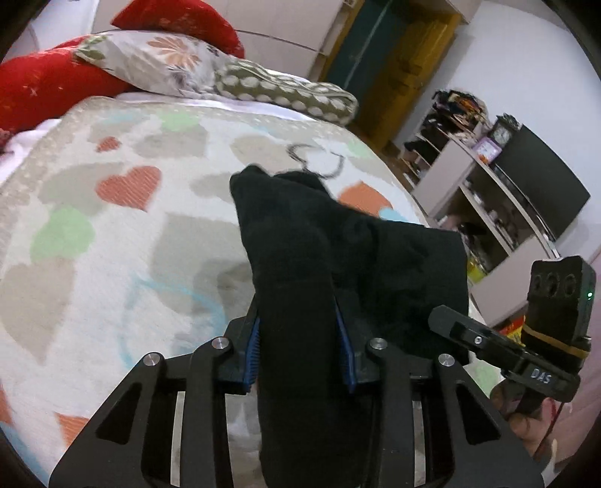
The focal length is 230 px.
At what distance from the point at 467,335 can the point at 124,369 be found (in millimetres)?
243

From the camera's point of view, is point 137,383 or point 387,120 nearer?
point 137,383

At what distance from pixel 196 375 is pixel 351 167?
0.454m

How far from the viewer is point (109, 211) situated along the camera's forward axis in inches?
7.80

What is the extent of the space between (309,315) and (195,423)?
0.065m

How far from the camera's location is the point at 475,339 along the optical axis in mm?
104

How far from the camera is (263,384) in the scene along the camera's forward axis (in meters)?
0.089

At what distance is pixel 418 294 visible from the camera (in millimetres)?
137

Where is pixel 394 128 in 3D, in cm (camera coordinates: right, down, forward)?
(113.0, -135.9, 227.0)

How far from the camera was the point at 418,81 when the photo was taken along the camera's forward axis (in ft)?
5.761

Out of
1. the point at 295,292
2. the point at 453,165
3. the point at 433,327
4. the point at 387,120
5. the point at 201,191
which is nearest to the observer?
the point at 295,292

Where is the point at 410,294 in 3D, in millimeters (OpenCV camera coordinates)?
(74, 32, 136)

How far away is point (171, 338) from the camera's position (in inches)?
6.08

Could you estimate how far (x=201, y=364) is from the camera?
0.216 feet

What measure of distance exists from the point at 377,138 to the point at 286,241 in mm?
2894

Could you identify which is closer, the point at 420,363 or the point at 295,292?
the point at 420,363

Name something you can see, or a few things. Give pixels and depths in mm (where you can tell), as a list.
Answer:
- floral pillow [162, 63]
- heart-patterned quilt [112, 233]: 186 mm
- dotted bolster [293, 94]: 543 mm
- black pants [338, 262]
- dark screen [526, 187]

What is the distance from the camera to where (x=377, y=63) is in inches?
90.28
